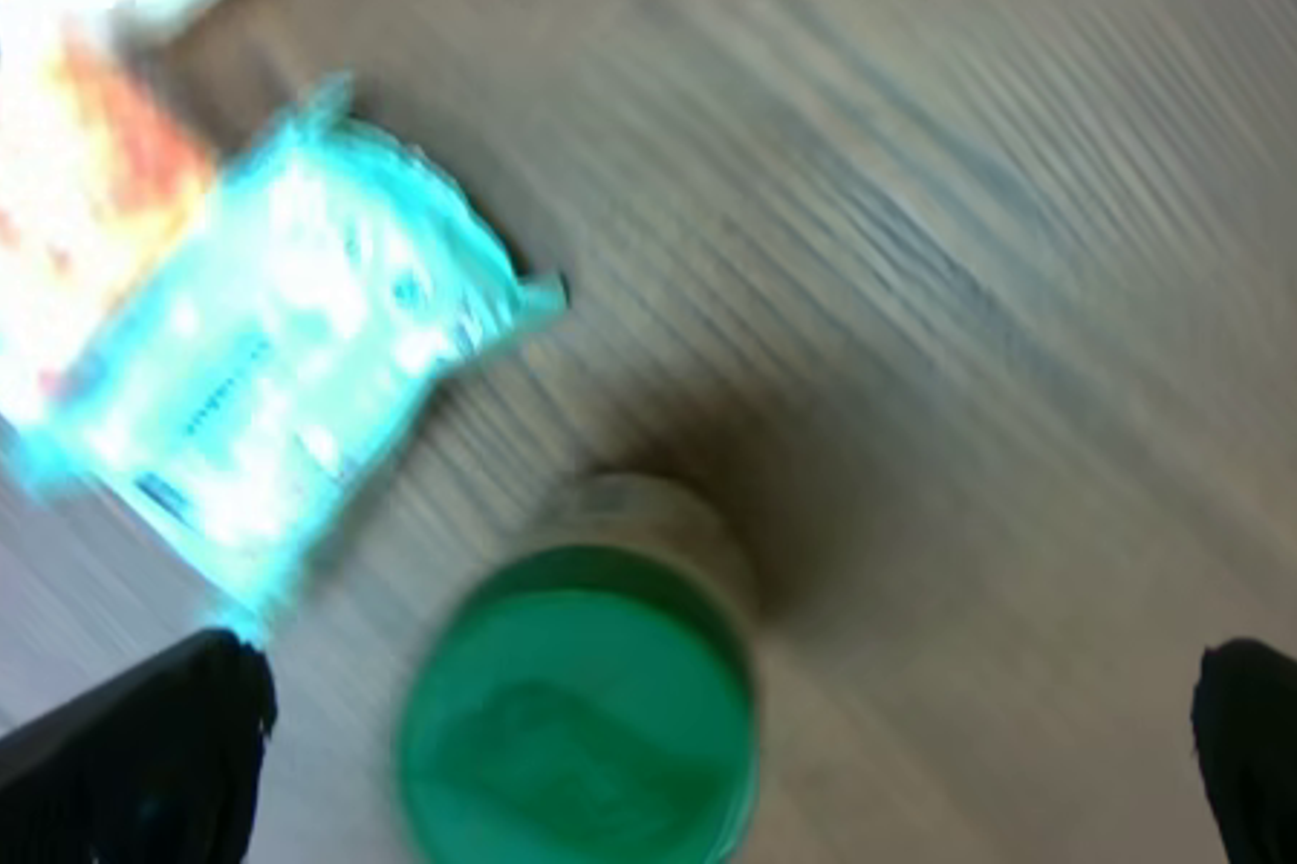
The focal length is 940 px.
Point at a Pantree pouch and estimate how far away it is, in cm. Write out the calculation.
Location: (339, 287)
Edges: (139, 509), (450, 183)
Span in the image = √((450 − 139)² + (509 − 183)²) = 451 px
Real span ≈ 10.3 cm
Depth = focal length × real span / span in the image = 940 × 10.3 / 451 = 21.5 cm
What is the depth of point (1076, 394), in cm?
24.1
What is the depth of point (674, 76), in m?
0.232
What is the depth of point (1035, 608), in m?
0.246
